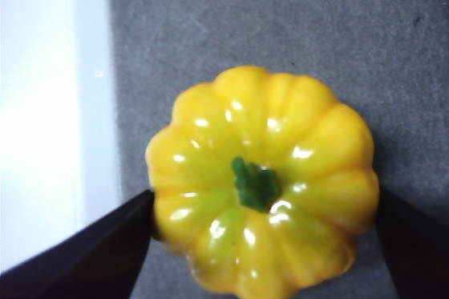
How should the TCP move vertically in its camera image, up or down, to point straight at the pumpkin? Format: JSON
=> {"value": "up"}
